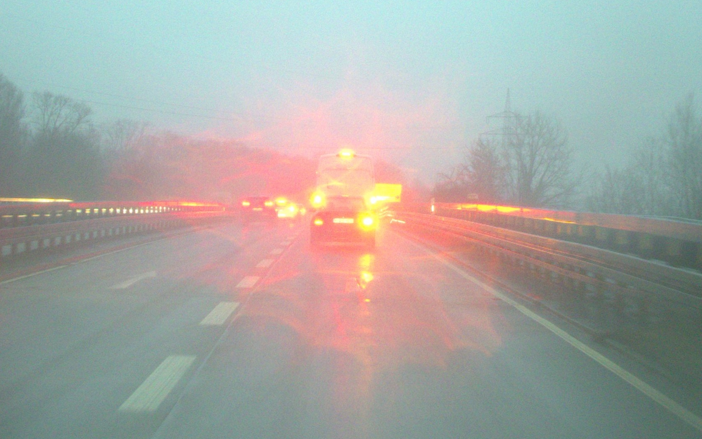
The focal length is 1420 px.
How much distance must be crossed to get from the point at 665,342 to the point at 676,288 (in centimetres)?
55

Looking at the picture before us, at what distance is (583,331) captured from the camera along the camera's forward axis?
1512 cm

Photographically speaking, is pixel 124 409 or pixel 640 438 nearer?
pixel 640 438

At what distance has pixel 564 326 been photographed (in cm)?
1608

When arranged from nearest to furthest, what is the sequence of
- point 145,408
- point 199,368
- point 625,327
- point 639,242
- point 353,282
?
point 145,408 → point 199,368 → point 625,327 → point 639,242 → point 353,282

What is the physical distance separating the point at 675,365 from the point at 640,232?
5705 mm

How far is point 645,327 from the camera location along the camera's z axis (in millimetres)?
14005

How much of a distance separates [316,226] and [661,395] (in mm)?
24889

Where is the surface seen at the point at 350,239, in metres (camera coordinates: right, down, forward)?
(-0.02, 0.48, 35.35)

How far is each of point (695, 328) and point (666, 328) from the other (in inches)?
11.3

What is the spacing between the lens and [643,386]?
11.5m

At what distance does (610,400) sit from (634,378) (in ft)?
4.07

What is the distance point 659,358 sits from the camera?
42.6 feet

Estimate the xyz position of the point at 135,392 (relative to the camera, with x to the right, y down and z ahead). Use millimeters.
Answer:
(-1587, 1265, 10485)

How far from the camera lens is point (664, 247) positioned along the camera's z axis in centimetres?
1645

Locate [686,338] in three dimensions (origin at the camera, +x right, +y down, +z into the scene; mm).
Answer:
(3202, 1123, 13598)

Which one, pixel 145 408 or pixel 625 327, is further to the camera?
pixel 625 327

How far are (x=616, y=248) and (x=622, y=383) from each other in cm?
748

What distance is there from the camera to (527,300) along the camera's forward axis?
19550 mm

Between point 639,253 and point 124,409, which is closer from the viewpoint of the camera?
point 124,409

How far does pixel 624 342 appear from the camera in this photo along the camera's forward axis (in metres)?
13.7

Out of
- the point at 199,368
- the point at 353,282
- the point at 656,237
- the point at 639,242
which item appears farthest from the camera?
the point at 353,282

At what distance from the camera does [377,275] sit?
35.5 meters
